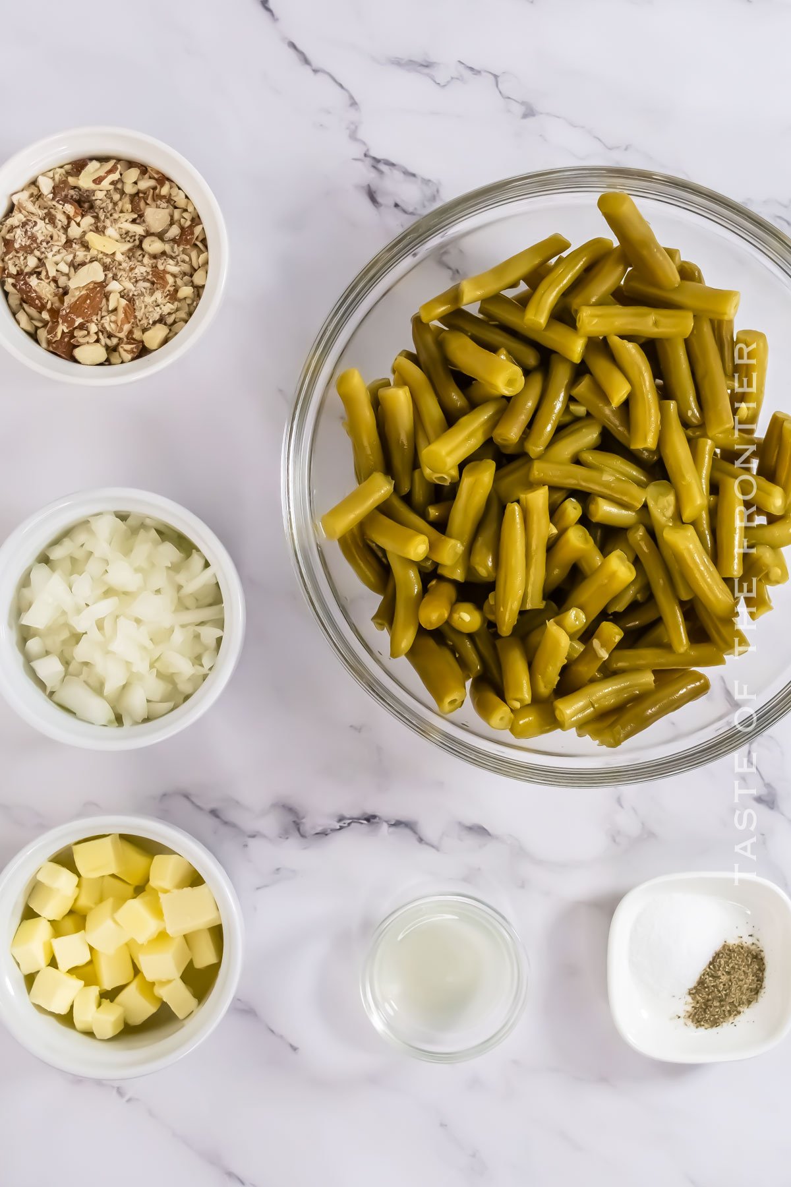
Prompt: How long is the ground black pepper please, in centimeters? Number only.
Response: 3.9

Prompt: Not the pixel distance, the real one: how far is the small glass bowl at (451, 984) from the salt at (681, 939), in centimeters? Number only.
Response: 8.9

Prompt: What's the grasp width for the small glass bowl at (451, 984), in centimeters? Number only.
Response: 6.3

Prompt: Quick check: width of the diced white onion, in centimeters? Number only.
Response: 7.1

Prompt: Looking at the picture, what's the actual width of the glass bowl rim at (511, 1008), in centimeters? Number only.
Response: 6.3

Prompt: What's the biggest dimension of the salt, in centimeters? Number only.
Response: 4.7

